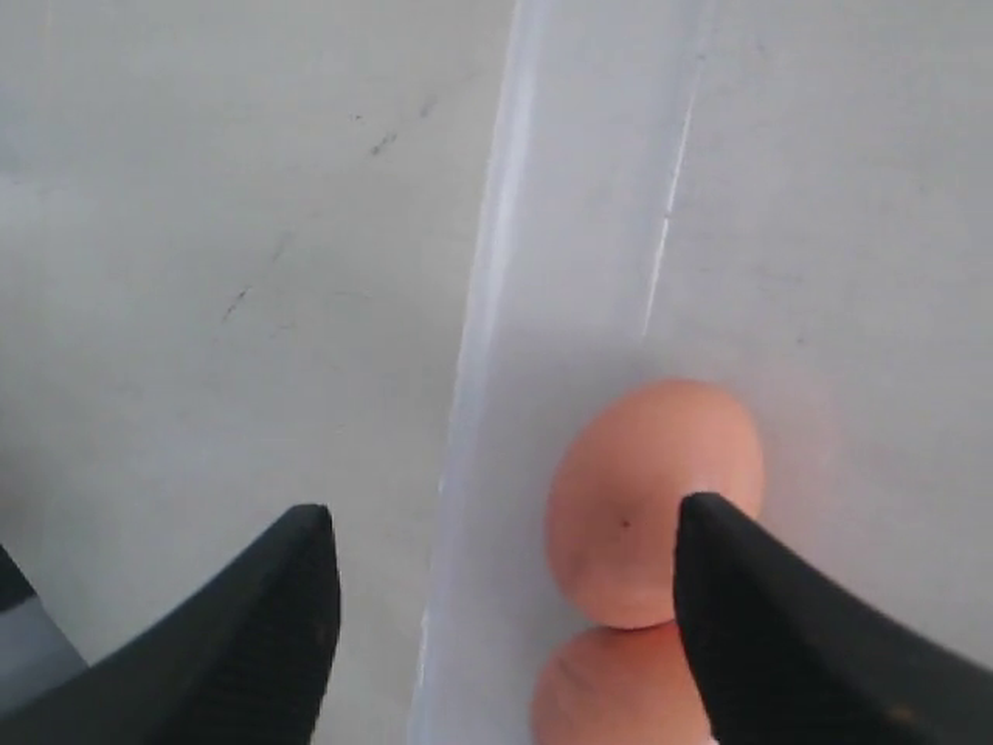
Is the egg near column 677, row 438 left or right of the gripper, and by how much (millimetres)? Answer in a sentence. The side-to-side move that centers the gripper on the egg near column 677, row 438 is 36 mm to the right.
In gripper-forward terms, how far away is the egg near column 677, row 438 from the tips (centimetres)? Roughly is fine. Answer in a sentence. Only counting the approach direction, the egg near column 677, row 438 is forward of the fingertip plane by 4 cm.
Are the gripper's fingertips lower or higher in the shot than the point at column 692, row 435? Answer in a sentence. The gripper's fingertips are lower in the shot.
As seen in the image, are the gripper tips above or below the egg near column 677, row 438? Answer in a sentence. The gripper tips appear below the egg near column 677, row 438 in the image.
